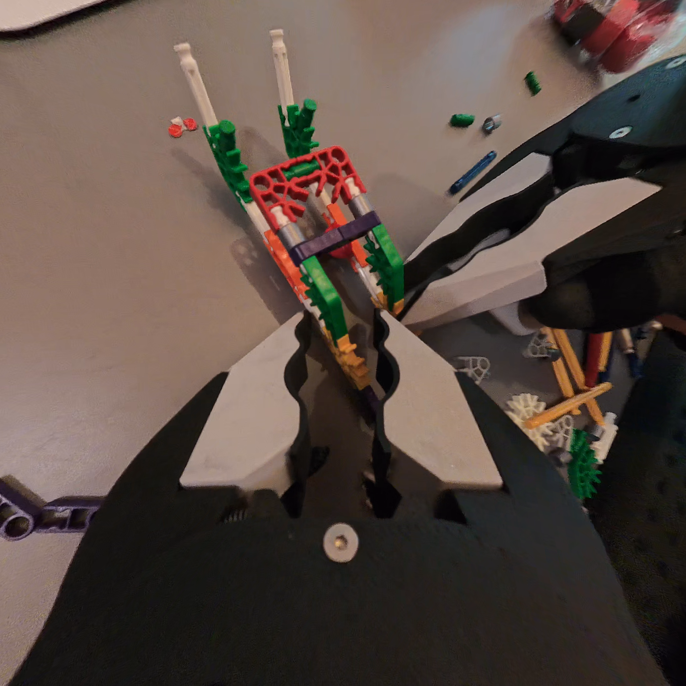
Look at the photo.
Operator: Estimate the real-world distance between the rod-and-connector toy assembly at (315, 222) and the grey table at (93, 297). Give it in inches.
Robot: 4 inches.
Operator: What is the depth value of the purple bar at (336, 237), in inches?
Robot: 5 inches.
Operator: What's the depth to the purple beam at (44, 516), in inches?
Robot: 4 inches.
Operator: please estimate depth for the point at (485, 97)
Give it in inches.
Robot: 9 inches.
